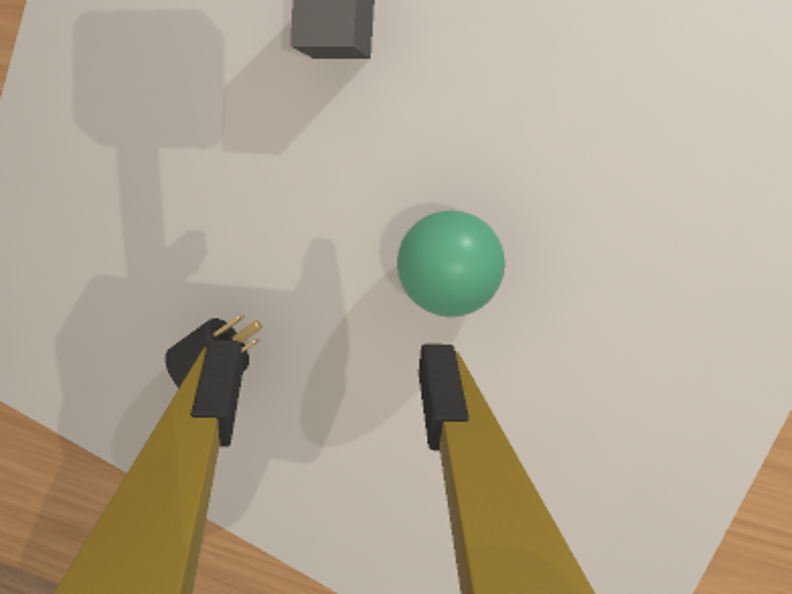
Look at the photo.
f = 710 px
(1) Which is nearer the gripper, the cube or the ball?
A. the ball
B. the cube
Solution: A
(2) How far is it, along the gripper's heading, from the fingertips to the plug?
A. 6.6 centimetres
B. 12.0 centimetres
C. 21.8 centimetres
Solution: B
(3) Could you tell me how far to the left or right the plug is from the fingers?
A. right by 6.1 centimetres
B. left by 6.1 centimetres
Solution: B
